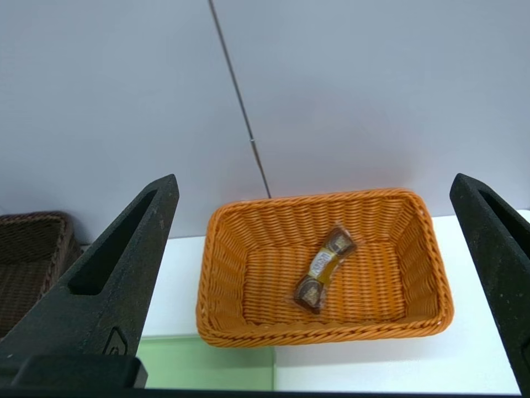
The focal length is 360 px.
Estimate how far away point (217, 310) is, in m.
0.46
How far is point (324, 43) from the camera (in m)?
0.33
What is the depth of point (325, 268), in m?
0.48
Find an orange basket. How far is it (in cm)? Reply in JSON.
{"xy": [323, 335], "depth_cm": 39.3}
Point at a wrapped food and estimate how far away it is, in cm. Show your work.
Location: (325, 268)
Opposite edges: (303, 307), (346, 230)
Span in pixels = sqrt((346 - 303)^2 + (307 - 230)^2) = 88 px
Physical span: about 11.9 cm
Distance from the camera = focal length * physical span / span in pixels = 360 * 11.9 / 88 = 48.7 cm
